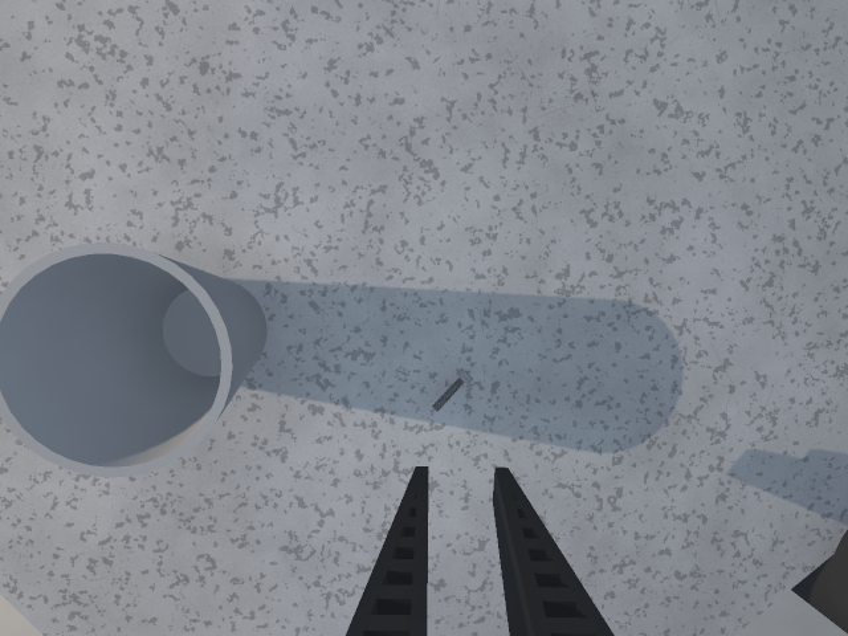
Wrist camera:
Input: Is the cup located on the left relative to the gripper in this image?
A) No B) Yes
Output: B
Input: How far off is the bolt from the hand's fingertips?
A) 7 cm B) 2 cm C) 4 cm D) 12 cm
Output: A
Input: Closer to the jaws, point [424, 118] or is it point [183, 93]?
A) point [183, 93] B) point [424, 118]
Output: B
